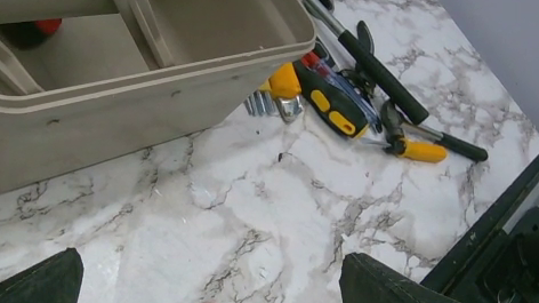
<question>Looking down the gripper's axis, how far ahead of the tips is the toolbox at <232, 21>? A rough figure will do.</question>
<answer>around 23 cm</answer>
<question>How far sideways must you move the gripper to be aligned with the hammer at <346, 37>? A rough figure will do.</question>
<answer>right by 13 cm</answer>
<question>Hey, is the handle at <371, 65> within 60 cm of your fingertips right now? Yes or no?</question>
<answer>yes</answer>
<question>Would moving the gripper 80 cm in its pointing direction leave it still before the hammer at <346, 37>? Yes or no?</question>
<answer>no</answer>
